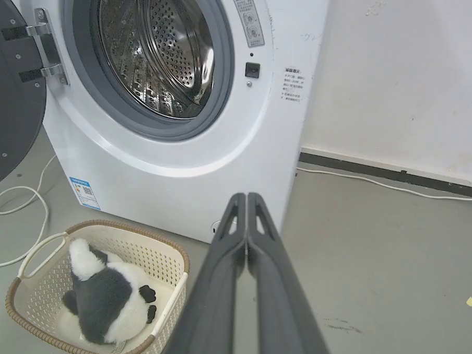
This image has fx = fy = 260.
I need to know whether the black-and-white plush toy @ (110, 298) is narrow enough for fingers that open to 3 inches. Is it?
No
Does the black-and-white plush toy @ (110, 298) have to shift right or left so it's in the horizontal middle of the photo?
Right
